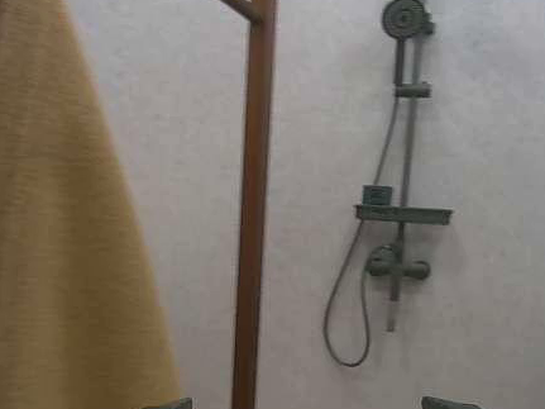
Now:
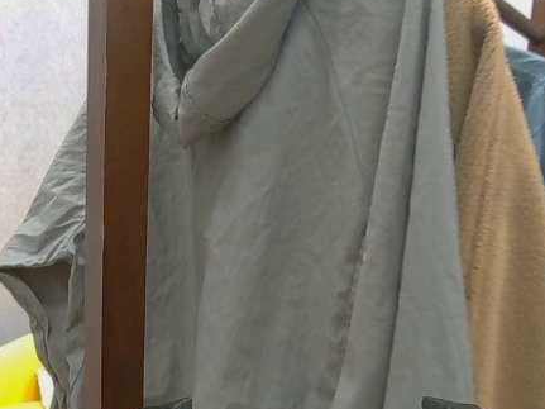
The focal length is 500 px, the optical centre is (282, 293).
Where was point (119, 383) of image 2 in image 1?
out of view
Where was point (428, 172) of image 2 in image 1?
out of view
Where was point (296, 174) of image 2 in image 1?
out of view
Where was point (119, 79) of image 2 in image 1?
out of view
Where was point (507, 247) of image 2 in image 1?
[60, 212]
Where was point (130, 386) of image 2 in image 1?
out of view
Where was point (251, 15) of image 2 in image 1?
out of view
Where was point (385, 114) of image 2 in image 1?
out of view
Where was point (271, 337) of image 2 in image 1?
out of view
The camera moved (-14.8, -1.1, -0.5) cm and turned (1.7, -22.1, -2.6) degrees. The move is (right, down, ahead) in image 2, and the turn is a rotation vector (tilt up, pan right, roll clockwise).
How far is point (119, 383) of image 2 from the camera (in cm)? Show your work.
In image 1: out of view, so can't triangulate
Depth ≈ 38.0 cm
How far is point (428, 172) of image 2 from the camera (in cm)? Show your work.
In image 1: out of view, so can't triangulate
Depth ≈ 26.0 cm
